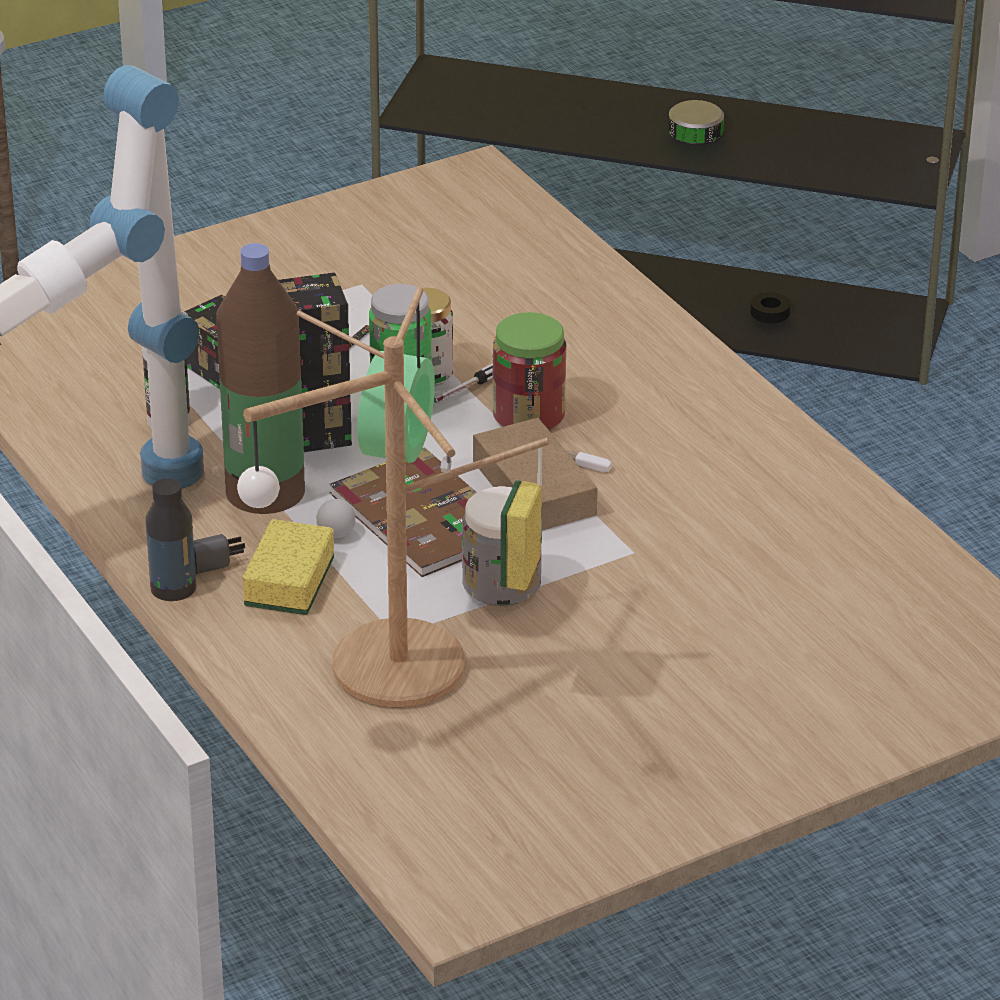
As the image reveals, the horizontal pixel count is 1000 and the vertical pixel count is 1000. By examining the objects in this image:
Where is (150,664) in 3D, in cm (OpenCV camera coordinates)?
(-47.9, 22.5, 447.9)

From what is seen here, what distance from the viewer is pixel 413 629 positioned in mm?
3401

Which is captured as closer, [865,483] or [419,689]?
[419,689]

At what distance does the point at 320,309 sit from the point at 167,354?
0.18m

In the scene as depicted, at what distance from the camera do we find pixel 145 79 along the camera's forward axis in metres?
3.34

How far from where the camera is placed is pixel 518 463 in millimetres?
3602

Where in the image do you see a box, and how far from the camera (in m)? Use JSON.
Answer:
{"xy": [558, 471], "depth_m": 3.590}

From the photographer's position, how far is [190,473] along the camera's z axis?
361.7 cm

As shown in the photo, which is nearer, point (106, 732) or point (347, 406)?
point (106, 732)

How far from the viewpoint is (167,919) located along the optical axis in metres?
2.89

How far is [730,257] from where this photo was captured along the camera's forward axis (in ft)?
17.54

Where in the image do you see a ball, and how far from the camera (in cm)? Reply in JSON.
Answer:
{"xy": [258, 487], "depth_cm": 309.3}

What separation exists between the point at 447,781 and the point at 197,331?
0.62 m

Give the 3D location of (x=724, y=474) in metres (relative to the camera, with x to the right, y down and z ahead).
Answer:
(0.251, -0.028, 3.655)

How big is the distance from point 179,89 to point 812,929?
2345 millimetres

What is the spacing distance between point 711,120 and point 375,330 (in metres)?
1.46

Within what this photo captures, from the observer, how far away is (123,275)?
3.99 m

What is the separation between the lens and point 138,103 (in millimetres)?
3328

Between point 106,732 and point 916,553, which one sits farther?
point 916,553
